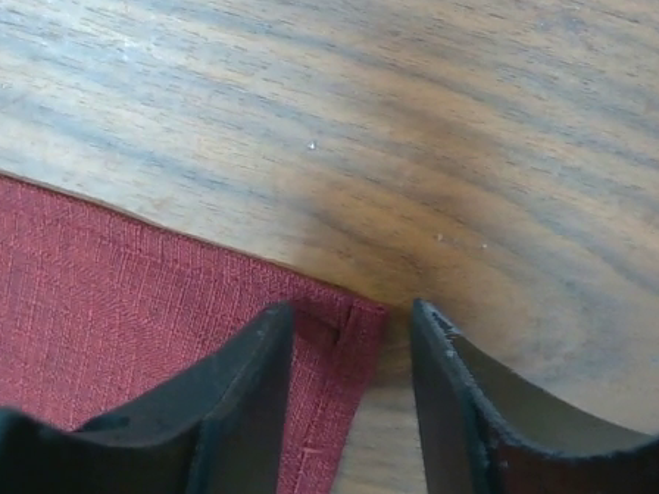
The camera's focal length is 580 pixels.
### What's the distance to the point at (190, 385) from the camera position? (Unit: centimeters)
About 9.1 centimetres.

### What's the distance to the point at (272, 431) from the camera position? (Unit: centimeters)
About 11.7 centimetres.

### What's the distance to the point at (536, 303) from the camera position? (Unit: centimeters)
About 14.8 centimetres.

### What's the distance to the point at (427, 337) from the camera position? (Unit: centimeters)
About 11.8 centimetres.

### What's the distance to the point at (502, 333) from the camera position? (Unit: centimeters)
About 15.1 centimetres.

